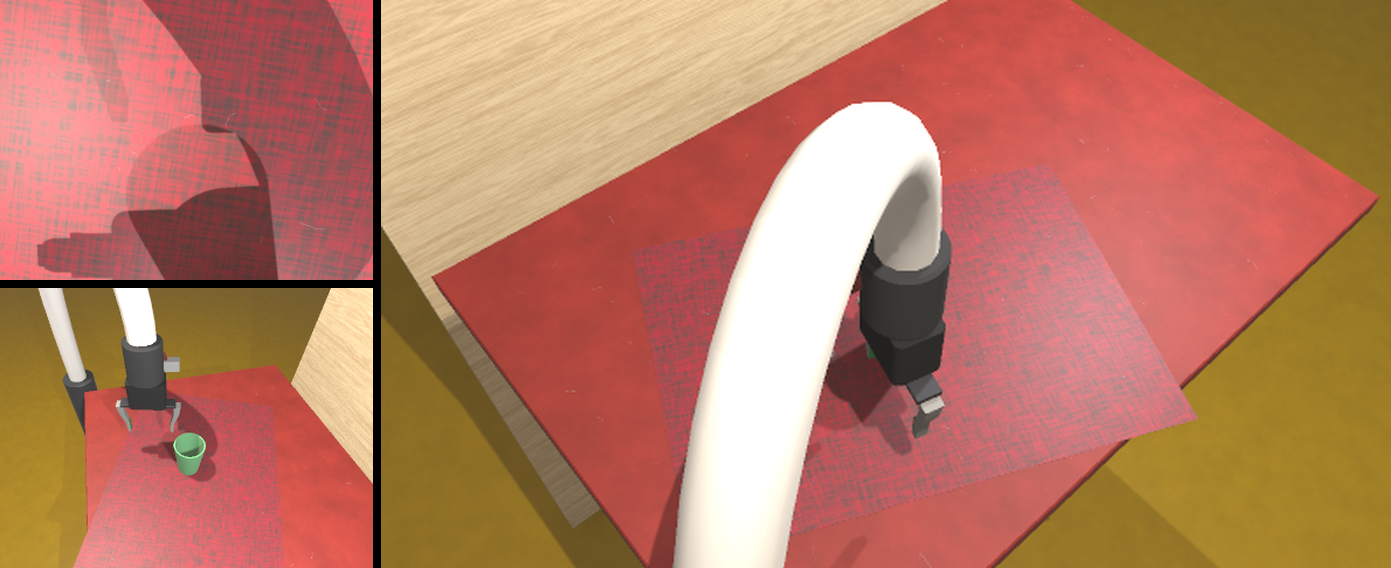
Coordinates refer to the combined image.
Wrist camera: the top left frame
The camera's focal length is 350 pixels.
distance the surface at (206, 54) and the surface at (362, 231)
Report lengths in m. Roughly is fine. Return JSON.
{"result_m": 0.13}

Measure how far the surface at (90, 229) and the surface at (196, 13) are from each other. Report lengths in m. Roughly is fine. Return JSON.
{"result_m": 0.12}

how far away is the surface at (362, 231) from the camera in this shot
Report lengths in m. Roughly is fine. Return JSON.
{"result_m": 0.20}

At what distance from the camera does the surface at (336, 150) appear? Report lengths in m. Roughly is fine. Return JSON.
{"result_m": 0.19}

